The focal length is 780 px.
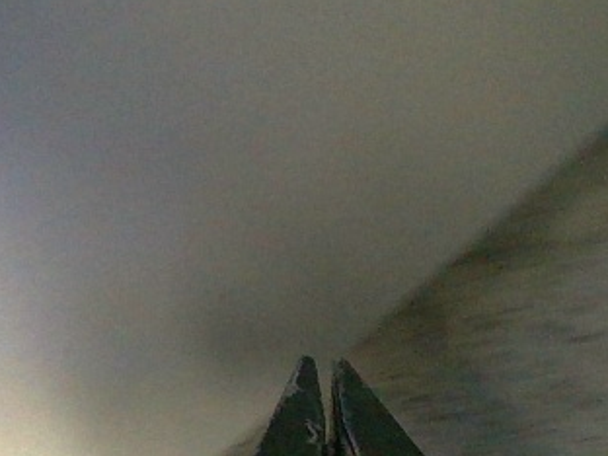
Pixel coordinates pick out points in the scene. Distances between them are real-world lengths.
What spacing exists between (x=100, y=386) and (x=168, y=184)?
0.037 metres

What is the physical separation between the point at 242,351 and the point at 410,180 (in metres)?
0.046

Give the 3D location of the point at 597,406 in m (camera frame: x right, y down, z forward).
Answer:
(0.060, 0.037, 0.166)

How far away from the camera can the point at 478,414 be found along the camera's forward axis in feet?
0.533

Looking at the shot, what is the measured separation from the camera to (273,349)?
0.137 m

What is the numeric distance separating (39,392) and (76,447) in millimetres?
11

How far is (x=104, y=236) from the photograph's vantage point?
0.437ft

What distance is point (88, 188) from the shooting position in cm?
13.5

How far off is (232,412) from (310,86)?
0.201 feet

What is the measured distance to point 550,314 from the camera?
0.166 metres

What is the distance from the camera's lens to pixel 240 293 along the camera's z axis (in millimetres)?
137

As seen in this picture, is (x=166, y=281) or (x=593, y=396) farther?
(x=593, y=396)

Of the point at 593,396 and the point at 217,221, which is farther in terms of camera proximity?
the point at 593,396

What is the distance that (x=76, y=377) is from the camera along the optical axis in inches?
5.07

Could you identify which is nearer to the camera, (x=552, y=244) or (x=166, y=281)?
(x=166, y=281)

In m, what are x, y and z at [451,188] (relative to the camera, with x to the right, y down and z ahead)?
(0.028, -0.008, 0.152)

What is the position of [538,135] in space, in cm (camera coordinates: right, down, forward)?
(4.6, -1.8, 15.8)

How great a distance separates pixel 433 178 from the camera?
0.151 meters

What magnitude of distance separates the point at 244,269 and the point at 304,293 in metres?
0.012

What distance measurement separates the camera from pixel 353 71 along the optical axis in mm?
149
